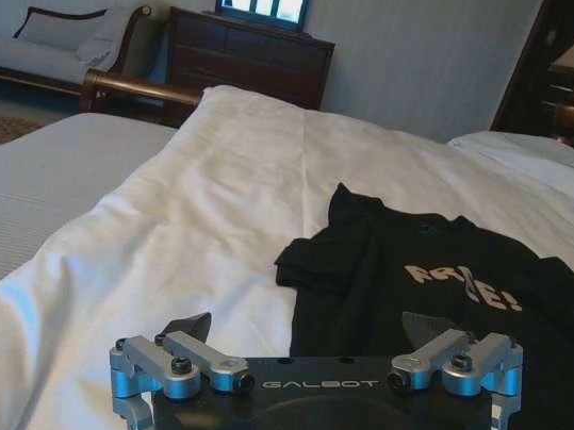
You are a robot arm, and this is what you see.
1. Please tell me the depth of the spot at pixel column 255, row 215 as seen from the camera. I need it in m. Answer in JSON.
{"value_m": 0.61}
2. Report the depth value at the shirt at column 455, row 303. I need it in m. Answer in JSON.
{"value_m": 0.50}
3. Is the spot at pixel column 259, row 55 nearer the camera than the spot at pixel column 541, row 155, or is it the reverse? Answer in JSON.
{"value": "spot at pixel column 541, row 155"}
